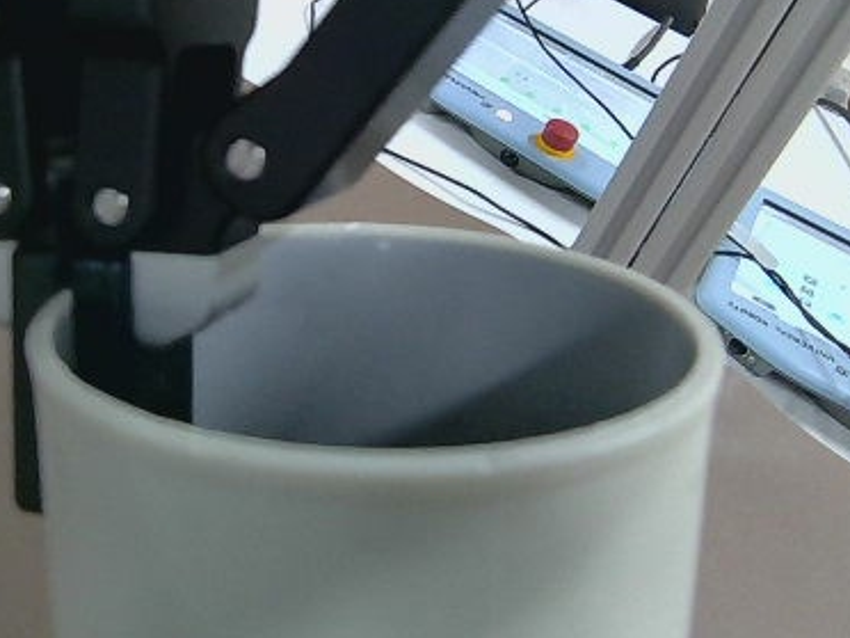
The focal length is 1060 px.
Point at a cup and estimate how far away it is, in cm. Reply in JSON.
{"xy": [350, 536], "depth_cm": 11.3}
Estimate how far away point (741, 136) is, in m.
0.50
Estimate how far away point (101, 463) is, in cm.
12.6
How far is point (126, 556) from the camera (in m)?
0.13
